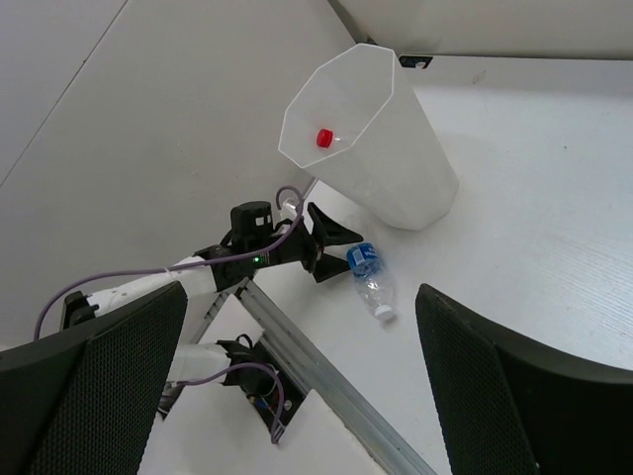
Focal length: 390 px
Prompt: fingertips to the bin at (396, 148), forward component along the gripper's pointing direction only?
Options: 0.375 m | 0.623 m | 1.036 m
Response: 0.375 m

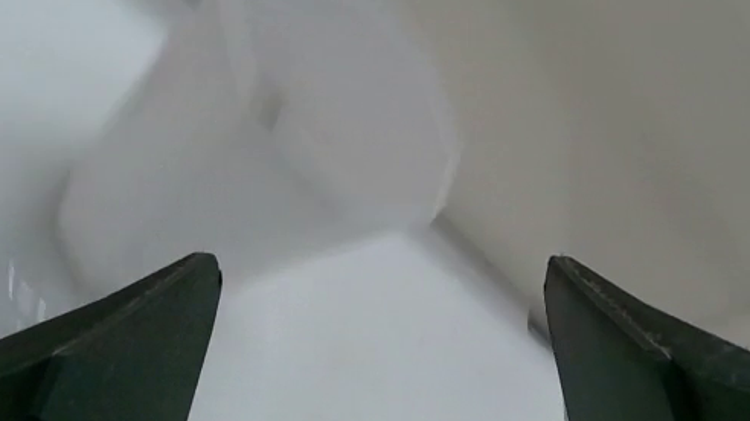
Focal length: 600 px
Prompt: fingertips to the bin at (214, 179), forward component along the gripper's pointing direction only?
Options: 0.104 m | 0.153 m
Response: 0.153 m

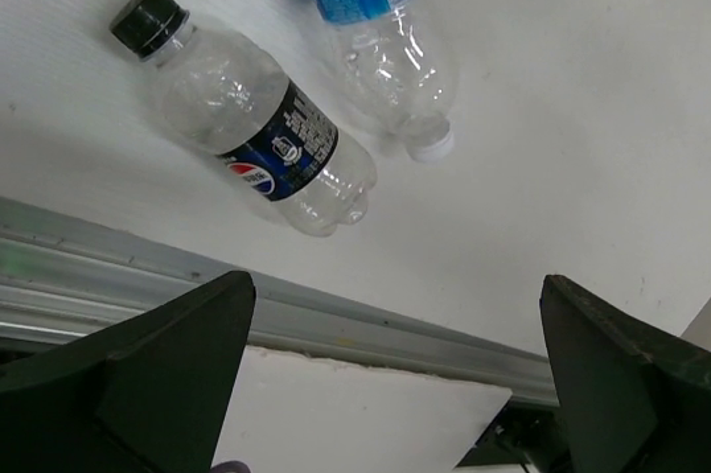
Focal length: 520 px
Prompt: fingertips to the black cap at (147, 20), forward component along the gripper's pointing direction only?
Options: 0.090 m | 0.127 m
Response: 0.127 m

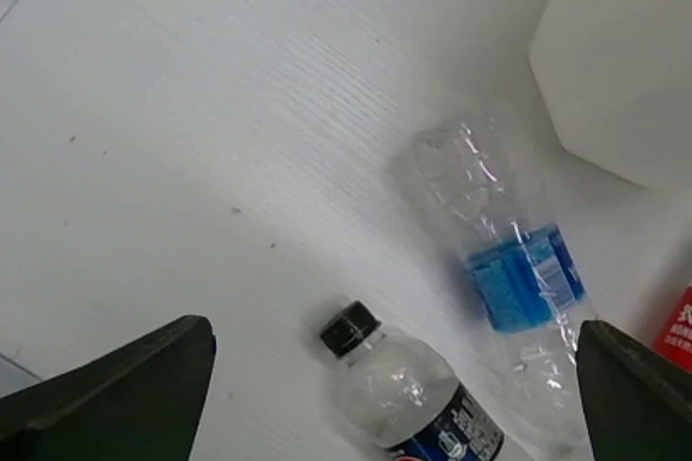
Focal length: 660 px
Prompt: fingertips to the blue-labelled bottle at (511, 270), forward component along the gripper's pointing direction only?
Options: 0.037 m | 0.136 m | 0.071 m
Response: 0.136 m

